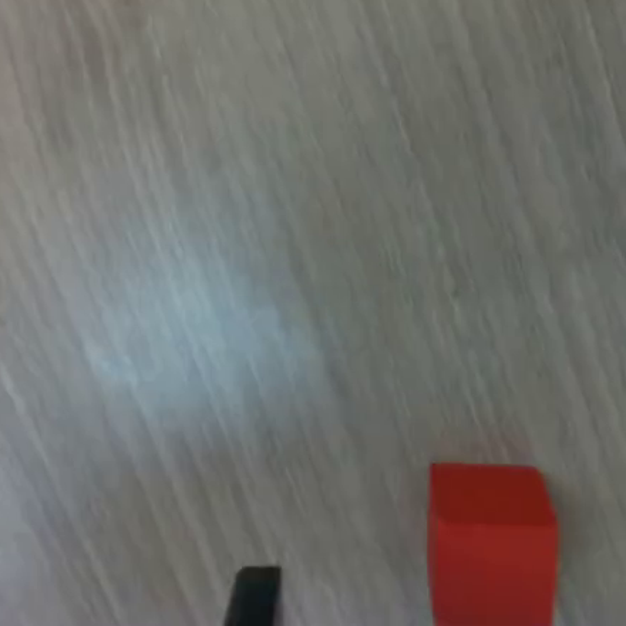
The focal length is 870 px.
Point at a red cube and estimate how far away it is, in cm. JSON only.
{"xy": [494, 527], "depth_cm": 18.1}
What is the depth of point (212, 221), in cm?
19.0
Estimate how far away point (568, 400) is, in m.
0.20
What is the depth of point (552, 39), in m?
0.18
